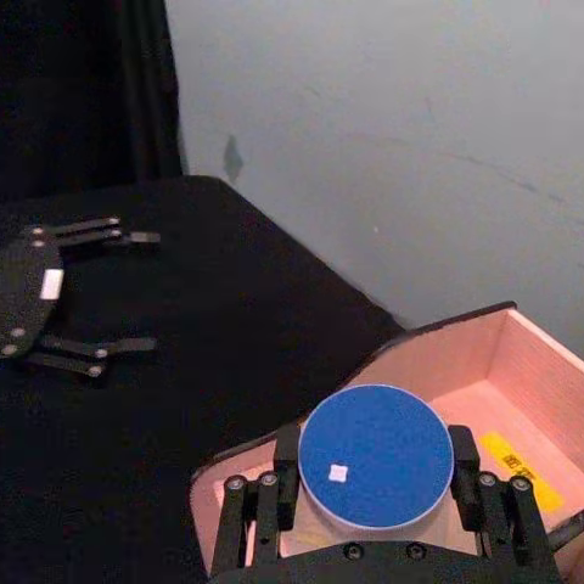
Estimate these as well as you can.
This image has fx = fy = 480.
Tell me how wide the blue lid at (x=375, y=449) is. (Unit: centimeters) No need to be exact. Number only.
5
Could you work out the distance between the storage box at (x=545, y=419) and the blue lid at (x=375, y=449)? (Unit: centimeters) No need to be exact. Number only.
16
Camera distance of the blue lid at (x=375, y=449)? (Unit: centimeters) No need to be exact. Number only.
14
